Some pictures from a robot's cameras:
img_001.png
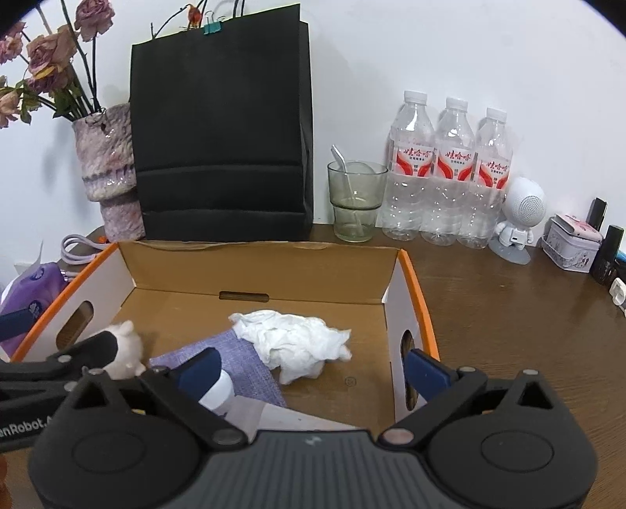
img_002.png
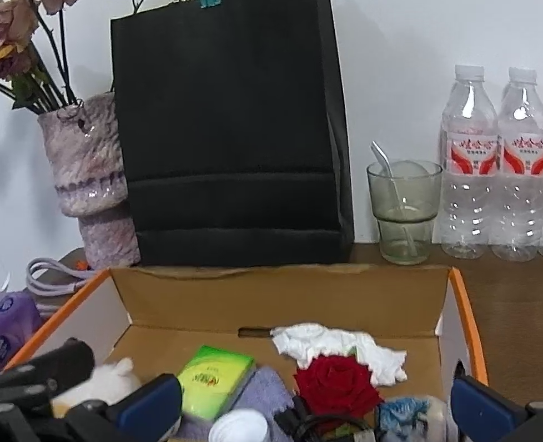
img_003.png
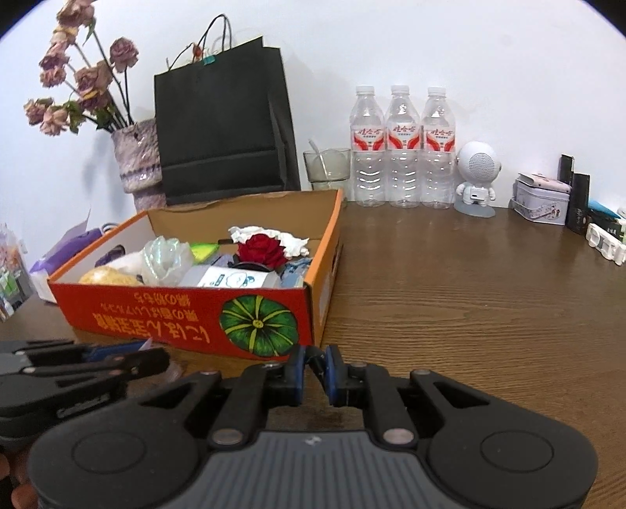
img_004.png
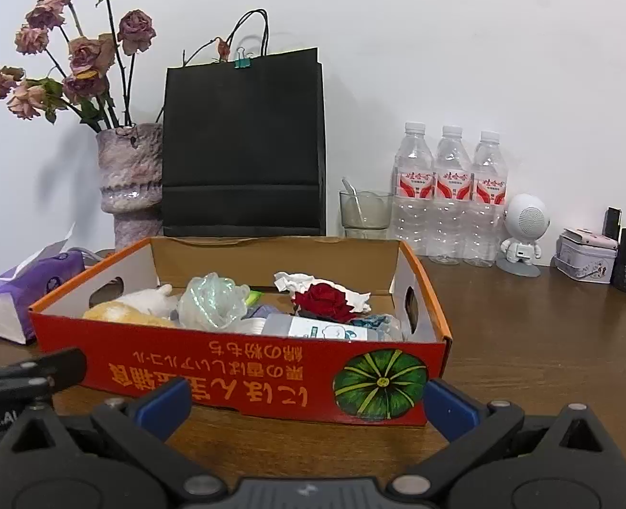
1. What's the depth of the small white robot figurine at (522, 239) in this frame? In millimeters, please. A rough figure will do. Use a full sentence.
The picture puts the small white robot figurine at (522, 239) at a depth of 533 mm.
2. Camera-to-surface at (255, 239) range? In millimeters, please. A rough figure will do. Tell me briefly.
The depth at the surface at (255, 239) is 430 mm.
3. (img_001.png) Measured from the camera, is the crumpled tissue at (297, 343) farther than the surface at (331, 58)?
no
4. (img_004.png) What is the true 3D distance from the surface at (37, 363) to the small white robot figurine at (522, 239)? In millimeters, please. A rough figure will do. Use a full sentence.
The surface at (37, 363) and the small white robot figurine at (522, 239) sit about 637 mm from each other.
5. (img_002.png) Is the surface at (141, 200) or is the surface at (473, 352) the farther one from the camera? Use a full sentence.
Of the surface at (141, 200) and the surface at (473, 352), the one with the larger depth is the surface at (141, 200).
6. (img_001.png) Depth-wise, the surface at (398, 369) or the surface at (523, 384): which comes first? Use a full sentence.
When the surface at (398, 369) and the surface at (523, 384) are compared by distance to the camera, the closer is the surface at (523, 384).
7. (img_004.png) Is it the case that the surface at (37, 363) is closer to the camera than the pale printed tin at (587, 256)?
yes
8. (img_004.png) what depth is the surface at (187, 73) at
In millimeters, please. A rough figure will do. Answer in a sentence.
The distance from the camera to the surface at (187, 73) comes out to 494 mm.
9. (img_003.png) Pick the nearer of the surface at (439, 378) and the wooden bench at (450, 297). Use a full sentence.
Out of the surface at (439, 378) and the wooden bench at (450, 297), closest to the camera is the surface at (439, 378).
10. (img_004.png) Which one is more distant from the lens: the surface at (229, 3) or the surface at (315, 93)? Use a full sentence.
In terms of distance to the camera, between the surface at (229, 3) and the surface at (315, 93) the larger belongs to the surface at (229, 3).
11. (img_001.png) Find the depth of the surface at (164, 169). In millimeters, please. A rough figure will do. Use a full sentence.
The z-distance from the camera to the surface at (164, 169) is 351 mm.
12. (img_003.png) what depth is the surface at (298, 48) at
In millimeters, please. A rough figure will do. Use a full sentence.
The z-distance from the camera to the surface at (298, 48) is 430 mm.
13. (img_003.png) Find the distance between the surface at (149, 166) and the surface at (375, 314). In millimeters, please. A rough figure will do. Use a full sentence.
The surface at (149, 166) and the surface at (375, 314) sit about 547 mm from each other.
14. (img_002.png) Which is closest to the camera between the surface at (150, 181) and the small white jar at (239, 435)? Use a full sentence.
Depth-wise, of the surface at (150, 181) and the small white jar at (239, 435), the nearer is the small white jar at (239, 435).
